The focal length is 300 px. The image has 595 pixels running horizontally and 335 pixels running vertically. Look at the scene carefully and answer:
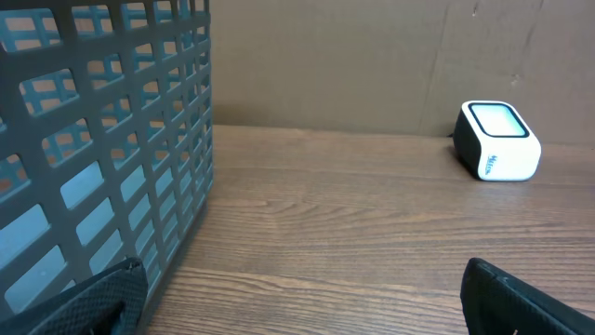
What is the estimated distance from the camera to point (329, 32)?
1.755 feet

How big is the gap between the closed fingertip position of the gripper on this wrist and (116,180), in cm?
13.2

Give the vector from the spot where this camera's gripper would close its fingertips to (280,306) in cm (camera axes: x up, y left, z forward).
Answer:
(-9.1, 1.6, 17.7)

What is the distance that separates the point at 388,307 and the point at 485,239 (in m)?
0.162

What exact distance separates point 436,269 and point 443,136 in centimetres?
36.7

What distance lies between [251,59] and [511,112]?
458 millimetres

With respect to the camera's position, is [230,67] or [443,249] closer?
[443,249]

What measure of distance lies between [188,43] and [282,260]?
0.226 m

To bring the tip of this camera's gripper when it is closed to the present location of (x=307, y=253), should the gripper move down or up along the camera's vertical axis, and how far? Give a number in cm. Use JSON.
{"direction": "down", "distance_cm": 5.9}

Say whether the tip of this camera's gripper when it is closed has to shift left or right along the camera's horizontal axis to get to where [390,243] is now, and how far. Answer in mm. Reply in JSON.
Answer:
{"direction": "right", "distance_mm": 106}

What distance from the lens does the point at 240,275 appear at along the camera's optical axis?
0.990ft

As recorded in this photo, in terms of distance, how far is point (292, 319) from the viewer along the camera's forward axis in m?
0.262

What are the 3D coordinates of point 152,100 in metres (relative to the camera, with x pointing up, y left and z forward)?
(0.045, 0.099, 0.203)

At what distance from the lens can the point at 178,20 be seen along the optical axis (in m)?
0.222

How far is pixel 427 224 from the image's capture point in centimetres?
37.1

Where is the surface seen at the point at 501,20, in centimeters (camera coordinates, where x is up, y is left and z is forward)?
(24.5, -33.5, 49.3)

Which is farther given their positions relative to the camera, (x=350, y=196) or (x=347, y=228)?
(x=350, y=196)

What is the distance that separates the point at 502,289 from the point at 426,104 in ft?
1.847

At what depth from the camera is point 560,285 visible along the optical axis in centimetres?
29.5

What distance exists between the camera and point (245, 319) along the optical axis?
26.1 cm

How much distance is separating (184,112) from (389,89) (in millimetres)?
426

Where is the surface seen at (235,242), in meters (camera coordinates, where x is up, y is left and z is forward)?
(-0.084, 0.072, 0.342)

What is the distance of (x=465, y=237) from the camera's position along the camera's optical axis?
1.154ft

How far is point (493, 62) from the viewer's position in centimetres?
52.8

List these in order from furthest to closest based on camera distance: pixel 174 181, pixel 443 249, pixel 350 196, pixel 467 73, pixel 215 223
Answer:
pixel 467 73
pixel 350 196
pixel 215 223
pixel 443 249
pixel 174 181

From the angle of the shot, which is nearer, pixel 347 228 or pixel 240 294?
pixel 240 294

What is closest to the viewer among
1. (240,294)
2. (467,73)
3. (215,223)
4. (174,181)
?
(174,181)
